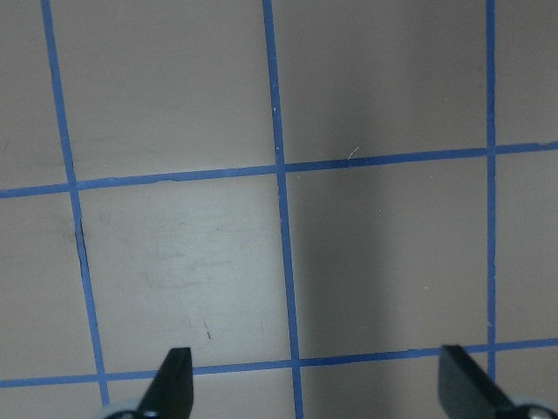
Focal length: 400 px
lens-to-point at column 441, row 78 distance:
448 mm
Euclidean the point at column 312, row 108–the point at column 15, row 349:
463 mm
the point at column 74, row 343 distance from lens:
492 mm
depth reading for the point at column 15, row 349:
493 mm
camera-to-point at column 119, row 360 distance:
496 mm
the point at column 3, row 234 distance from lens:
473 mm
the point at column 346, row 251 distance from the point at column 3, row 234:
405 mm
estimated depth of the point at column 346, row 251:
476 mm
